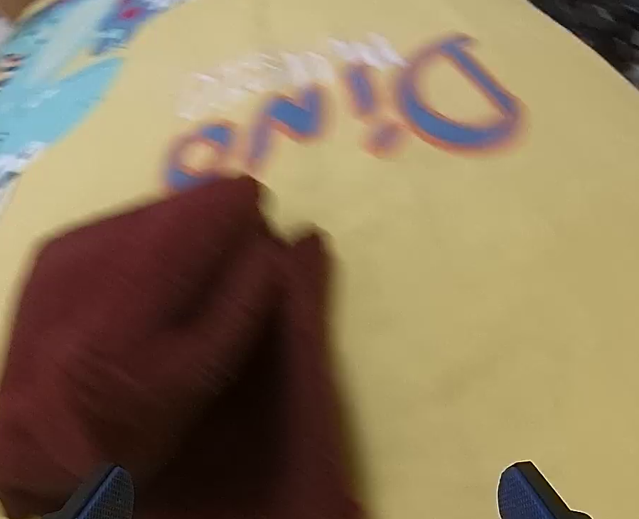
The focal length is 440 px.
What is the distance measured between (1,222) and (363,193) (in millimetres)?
483

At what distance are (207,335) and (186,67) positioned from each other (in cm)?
51.5

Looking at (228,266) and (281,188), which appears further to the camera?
(281,188)

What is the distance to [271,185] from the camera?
375 millimetres

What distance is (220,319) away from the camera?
0.757 feet

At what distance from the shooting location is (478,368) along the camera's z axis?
24.9 cm

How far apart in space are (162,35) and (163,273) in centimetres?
71.9

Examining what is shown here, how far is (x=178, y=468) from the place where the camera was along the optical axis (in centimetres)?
23.4

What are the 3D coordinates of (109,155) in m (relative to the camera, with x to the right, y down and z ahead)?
(-0.254, -0.136, 0.487)

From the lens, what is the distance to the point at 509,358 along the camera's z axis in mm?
249

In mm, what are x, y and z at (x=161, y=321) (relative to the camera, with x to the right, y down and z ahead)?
(-81, 30, 215)

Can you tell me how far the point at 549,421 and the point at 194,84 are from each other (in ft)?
1.809

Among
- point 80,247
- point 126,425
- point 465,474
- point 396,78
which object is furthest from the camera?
point 396,78

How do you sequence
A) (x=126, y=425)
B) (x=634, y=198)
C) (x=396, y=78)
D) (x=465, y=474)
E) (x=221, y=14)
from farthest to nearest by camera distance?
1. (x=221, y=14)
2. (x=396, y=78)
3. (x=634, y=198)
4. (x=465, y=474)
5. (x=126, y=425)

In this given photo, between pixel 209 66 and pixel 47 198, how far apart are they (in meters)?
0.283

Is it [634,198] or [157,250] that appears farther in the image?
[634,198]

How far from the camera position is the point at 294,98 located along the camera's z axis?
17.90 inches

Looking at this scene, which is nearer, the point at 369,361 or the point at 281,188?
the point at 369,361

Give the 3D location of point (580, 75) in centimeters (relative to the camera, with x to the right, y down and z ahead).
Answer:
(30.4, -23.4, 42.6)

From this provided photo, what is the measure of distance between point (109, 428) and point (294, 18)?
0.656 m

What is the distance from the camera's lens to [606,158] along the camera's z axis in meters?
0.333

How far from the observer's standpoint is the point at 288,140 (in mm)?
407

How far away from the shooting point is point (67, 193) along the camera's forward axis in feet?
1.524
